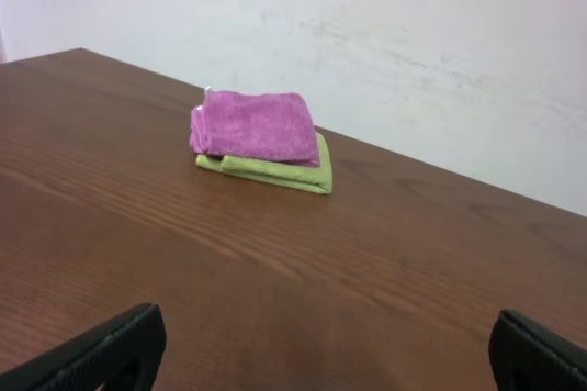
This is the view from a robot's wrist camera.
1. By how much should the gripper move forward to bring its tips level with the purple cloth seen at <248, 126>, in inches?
14.3 in
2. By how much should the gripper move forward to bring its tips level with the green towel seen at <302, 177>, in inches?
13.2 in
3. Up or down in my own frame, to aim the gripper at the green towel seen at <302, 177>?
down
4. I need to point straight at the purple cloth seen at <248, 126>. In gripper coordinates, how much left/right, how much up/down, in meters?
left: 0.095 m / down: 0.042 m
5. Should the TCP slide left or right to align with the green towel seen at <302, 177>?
left
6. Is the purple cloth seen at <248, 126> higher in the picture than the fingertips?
yes
